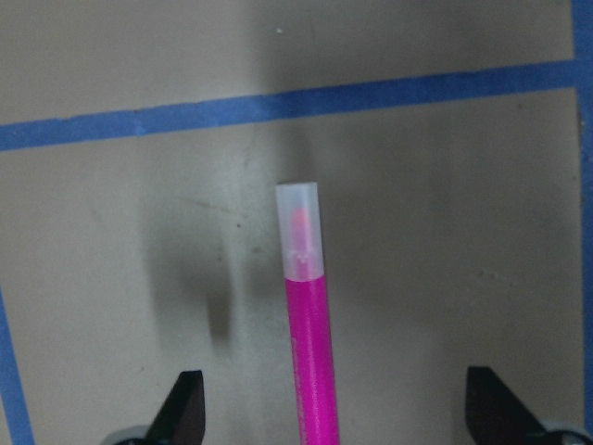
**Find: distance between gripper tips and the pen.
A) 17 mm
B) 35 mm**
A) 17 mm

